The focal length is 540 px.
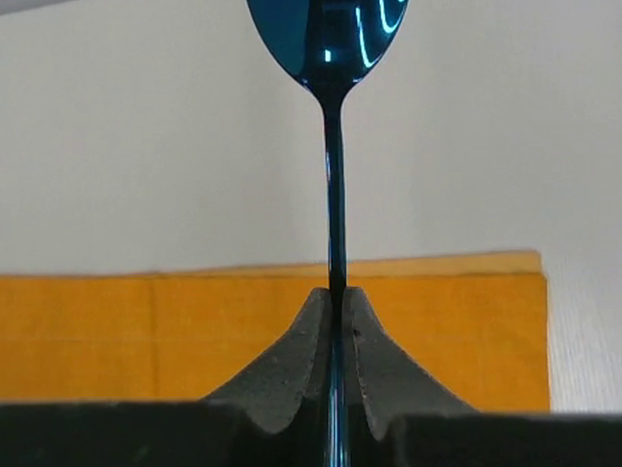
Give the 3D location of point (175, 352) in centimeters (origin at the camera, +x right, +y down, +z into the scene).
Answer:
(-10.3, 9.1, 42.5)

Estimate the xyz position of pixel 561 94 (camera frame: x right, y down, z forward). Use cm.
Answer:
(18.4, -10.2, 38.3)

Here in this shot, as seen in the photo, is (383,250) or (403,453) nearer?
(403,453)

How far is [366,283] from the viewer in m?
0.399

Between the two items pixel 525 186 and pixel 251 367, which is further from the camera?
pixel 525 186

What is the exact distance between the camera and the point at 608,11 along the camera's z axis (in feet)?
1.251

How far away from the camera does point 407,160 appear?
1.316ft

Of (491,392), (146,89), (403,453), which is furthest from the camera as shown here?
(146,89)

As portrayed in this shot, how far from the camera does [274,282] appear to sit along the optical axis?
41.3 cm

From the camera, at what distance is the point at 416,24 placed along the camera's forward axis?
40.9 centimetres

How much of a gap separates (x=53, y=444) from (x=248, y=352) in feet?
1.274

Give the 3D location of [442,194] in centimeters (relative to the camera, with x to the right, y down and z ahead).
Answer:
(9.7, -2.9, 39.4)

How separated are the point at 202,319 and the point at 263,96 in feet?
0.587

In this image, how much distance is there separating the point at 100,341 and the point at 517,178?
0.342 meters

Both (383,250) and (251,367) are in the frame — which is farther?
(383,250)

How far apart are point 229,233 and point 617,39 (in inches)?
12.77

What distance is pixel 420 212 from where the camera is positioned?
39.6 centimetres

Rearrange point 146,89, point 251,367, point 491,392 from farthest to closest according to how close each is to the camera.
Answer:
point 146,89 > point 491,392 > point 251,367

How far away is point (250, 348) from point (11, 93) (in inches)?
11.75

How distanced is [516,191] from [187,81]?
10.66 inches

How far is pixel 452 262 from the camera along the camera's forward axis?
0.388 m

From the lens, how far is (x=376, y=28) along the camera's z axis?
5.08 inches

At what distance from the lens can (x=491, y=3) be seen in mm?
399
